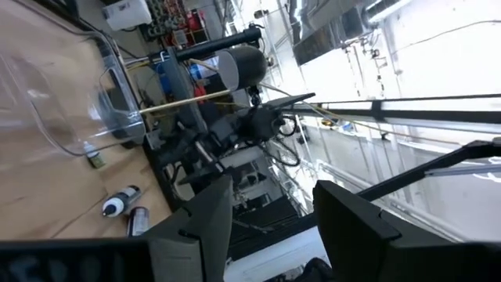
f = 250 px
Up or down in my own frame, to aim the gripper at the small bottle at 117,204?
Down
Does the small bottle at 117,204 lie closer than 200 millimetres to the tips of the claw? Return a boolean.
False
